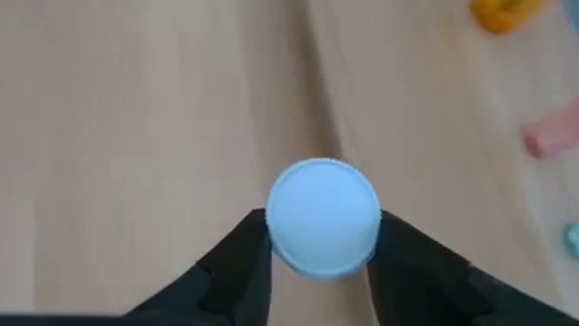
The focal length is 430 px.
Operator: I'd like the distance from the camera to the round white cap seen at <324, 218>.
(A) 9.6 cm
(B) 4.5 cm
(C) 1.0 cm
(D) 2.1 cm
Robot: (A) 9.6 cm
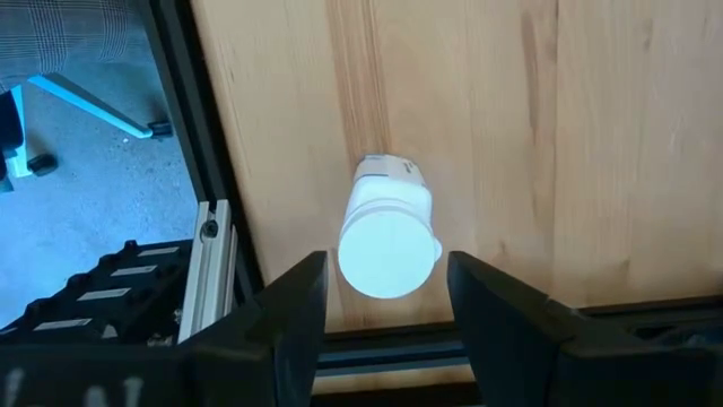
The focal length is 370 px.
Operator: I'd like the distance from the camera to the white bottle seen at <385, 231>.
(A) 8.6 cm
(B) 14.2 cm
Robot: (B) 14.2 cm
